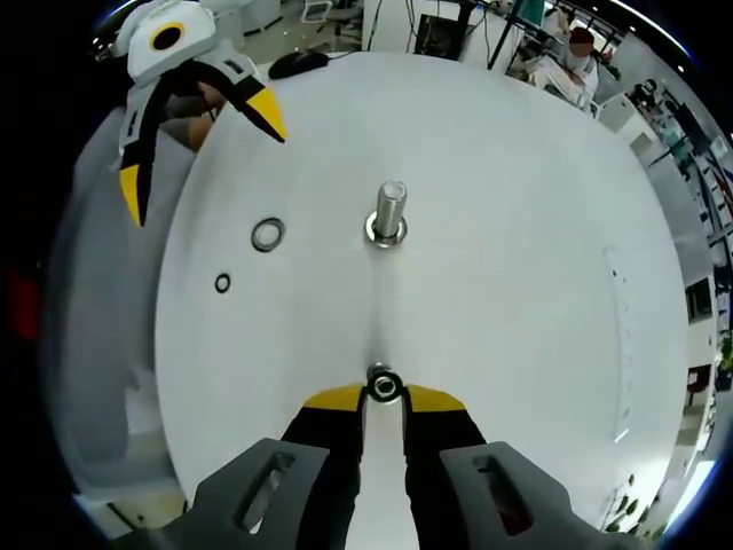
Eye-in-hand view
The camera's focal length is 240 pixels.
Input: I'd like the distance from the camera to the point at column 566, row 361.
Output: Roughly 0.187 metres.
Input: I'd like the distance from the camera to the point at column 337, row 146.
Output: Roughly 0.238 metres.
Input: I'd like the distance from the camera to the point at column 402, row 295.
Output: Roughly 0.198 metres.
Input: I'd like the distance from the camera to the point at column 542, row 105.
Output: Roughly 0.317 metres.
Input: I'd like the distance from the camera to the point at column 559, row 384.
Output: Roughly 0.181 metres.
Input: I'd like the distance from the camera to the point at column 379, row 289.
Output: Roughly 0.198 metres.
